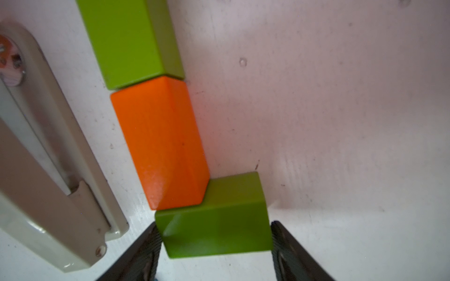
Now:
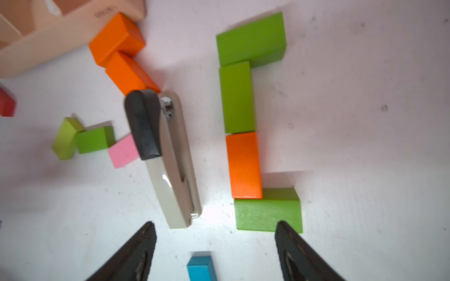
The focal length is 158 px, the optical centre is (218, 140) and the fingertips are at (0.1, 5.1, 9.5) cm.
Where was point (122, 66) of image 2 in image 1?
out of view
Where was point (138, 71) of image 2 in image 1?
out of view
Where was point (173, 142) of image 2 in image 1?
[39, 123]
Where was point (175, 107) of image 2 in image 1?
[26, 56]
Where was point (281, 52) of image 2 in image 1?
out of view
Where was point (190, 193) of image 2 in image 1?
[97, 203]
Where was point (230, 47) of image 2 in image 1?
out of view
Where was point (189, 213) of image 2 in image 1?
[98, 238]
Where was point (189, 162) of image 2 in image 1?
[84, 155]
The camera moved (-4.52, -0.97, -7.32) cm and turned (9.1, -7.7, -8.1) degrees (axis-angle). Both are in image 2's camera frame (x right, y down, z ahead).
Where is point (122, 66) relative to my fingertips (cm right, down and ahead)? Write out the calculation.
Match in image 1: out of view, so can't triangulate
Depth by eye: about 18.4 cm
Right of the camera: about -11.1 cm
Down from the camera: about -8.0 cm
From the fingertips = (right, down, depth) - fingertips = (-11.1, -8.0, 18.4) - (0.1, 5.1, 9.5) = (-11.2, -13.1, 8.9) cm
Between the fingers? no
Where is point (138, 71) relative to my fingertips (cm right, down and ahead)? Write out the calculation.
Match in image 1: out of view, so can't triangulate
Depth by eye: about 19.1 cm
Right of the camera: about -9.7 cm
Down from the camera: about -7.8 cm
From the fingertips = (right, down, depth) - fingertips = (-9.7, -7.8, 19.1) - (0.1, 5.1, 9.5) = (-9.8, -12.9, 9.6) cm
Between the fingers? no
